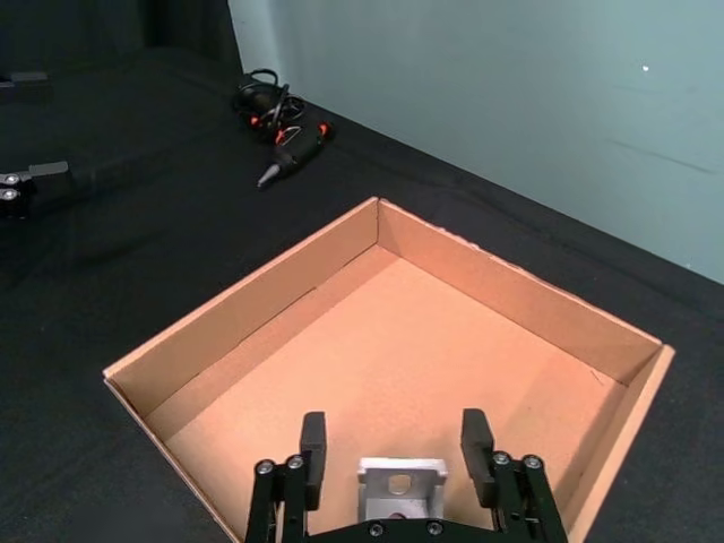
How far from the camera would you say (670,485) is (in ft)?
0.702

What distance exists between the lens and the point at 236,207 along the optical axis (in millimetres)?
378

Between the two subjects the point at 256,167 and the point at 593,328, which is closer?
the point at 593,328

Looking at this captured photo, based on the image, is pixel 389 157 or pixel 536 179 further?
pixel 536 179

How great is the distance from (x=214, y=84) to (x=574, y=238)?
1.540 ft

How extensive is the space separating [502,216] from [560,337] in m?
0.131

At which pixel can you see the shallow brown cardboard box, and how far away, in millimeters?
(396, 339), 275 millimeters

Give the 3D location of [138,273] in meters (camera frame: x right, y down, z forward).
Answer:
(-0.160, 0.001, 0.319)

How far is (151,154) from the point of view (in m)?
0.440

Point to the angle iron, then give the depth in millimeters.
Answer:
(398, 484), 191 millimeters

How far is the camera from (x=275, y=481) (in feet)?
0.432

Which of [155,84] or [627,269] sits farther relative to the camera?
[155,84]

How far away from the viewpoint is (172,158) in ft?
1.428

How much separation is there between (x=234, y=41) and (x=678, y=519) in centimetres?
95.9

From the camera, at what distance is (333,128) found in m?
0.472

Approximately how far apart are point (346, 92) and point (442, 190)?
1.913ft

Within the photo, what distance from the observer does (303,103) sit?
429mm

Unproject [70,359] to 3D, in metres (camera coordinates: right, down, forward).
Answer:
(-0.174, 0.052, 0.265)

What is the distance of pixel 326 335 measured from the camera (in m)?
0.278
